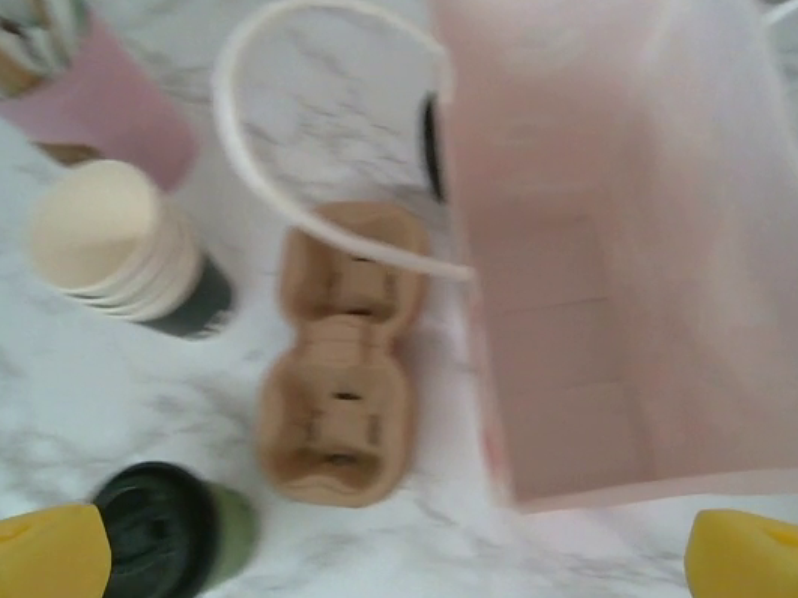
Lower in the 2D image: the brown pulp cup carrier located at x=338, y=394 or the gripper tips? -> The gripper tips
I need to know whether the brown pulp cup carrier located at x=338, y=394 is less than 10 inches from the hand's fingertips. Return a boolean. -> False
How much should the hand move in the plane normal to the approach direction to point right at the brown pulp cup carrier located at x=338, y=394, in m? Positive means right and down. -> (-0.044, 0.167)
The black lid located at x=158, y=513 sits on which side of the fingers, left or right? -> left
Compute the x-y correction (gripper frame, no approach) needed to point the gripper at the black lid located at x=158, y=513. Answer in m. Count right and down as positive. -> (-0.133, 0.168)
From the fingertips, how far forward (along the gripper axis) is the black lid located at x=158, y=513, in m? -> 0.178
